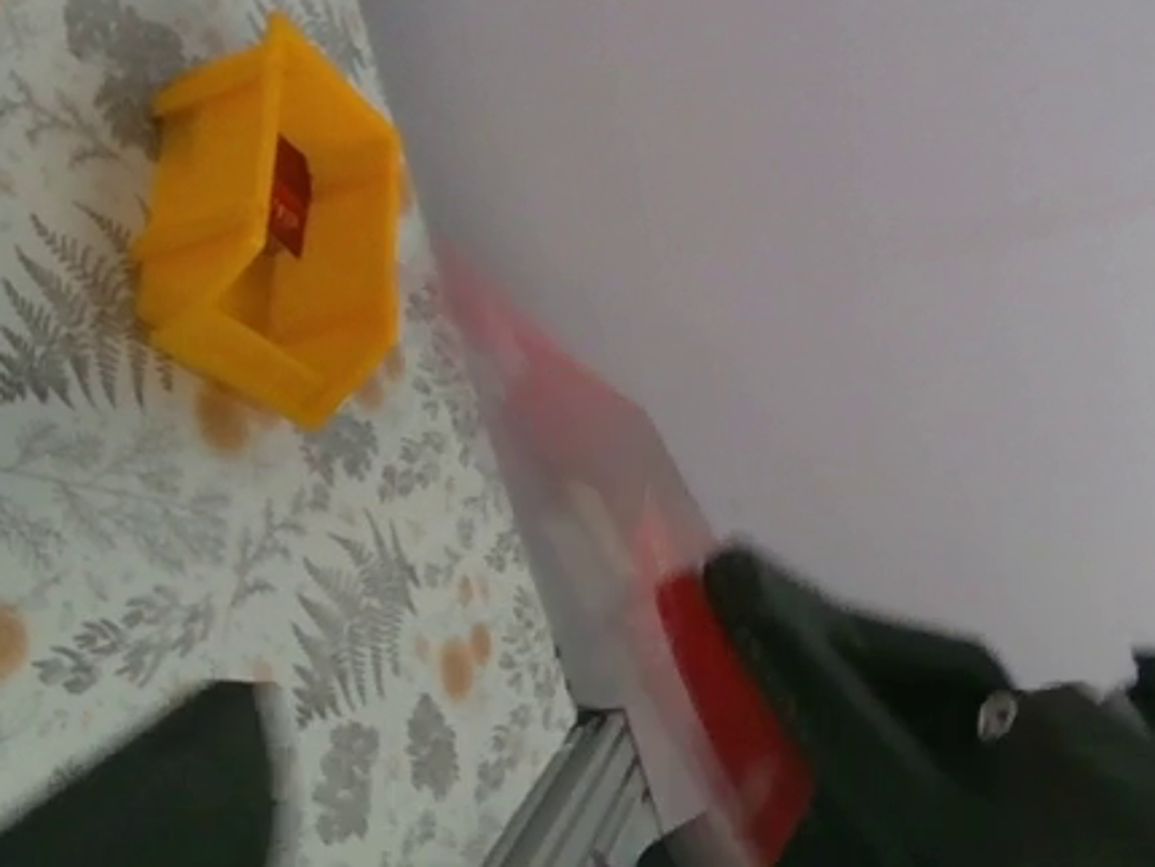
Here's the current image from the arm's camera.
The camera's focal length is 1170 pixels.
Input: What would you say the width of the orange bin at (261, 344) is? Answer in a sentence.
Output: For the orange bin at (261, 344), the width is 0.134 m.
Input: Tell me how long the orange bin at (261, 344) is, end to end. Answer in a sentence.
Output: The real-world length of the orange bin at (261, 344) comes to approximately 0.198 m.
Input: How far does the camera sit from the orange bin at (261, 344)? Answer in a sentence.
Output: From the lens, the orange bin at (261, 344) is about 0.567 m away.
